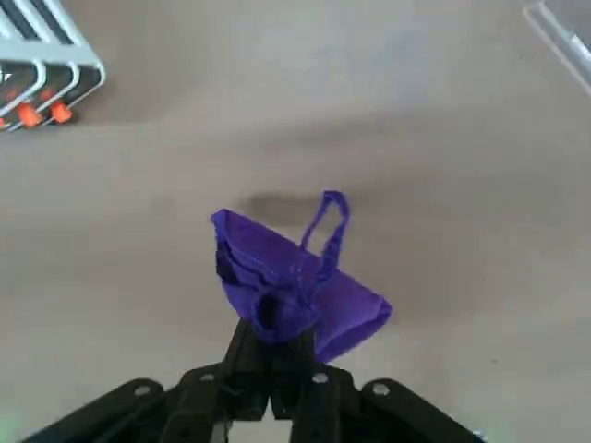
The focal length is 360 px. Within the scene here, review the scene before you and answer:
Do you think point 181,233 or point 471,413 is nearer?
point 181,233

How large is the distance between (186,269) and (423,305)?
35.2cm

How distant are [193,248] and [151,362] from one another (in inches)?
9.38

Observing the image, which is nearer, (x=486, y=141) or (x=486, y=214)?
(x=486, y=141)

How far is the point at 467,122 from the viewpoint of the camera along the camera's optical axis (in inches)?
16.56

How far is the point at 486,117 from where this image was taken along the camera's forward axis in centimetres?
41.7

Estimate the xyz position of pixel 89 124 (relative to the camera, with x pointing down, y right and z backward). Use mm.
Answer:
(-131, -271, -458)

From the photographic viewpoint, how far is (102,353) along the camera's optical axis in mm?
603

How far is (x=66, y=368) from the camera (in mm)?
625

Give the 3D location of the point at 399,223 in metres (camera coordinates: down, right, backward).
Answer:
(-0.002, 0.134, -0.475)

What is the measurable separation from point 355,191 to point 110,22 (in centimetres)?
35.3

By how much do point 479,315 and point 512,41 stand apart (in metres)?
0.359

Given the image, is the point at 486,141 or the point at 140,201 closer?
the point at 486,141

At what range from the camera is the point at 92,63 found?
406mm

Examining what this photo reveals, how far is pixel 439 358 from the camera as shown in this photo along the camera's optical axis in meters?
0.553

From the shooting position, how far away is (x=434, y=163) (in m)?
0.442

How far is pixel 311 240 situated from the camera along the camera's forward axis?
49.3 centimetres
